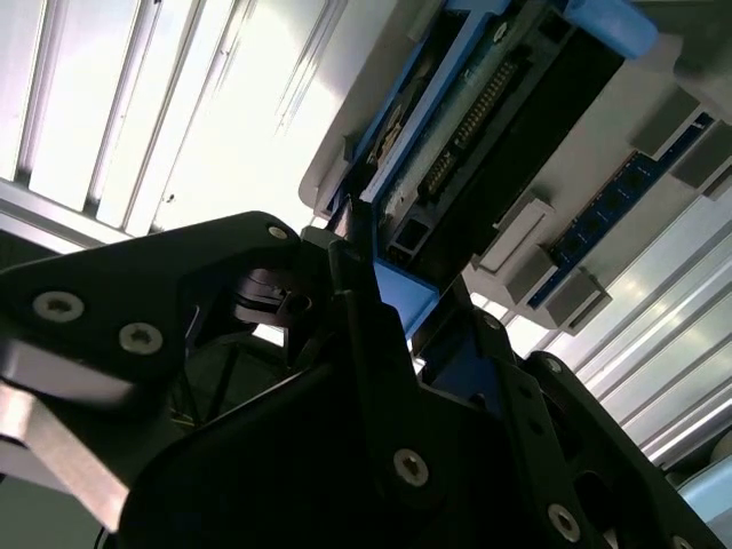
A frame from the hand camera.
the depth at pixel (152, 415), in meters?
0.068 m
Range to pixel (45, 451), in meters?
0.065 m
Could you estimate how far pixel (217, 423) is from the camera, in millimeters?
69 mm
